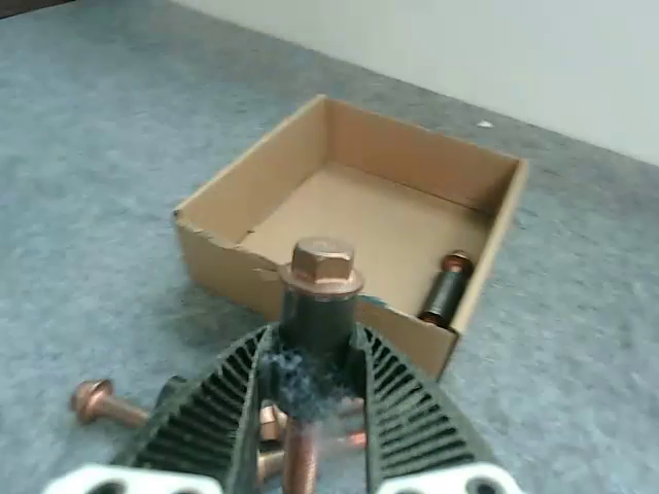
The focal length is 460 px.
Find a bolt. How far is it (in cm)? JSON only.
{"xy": [93, 400], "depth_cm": 20.3}
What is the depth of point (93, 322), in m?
0.249
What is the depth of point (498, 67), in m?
0.425
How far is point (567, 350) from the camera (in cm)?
25.1
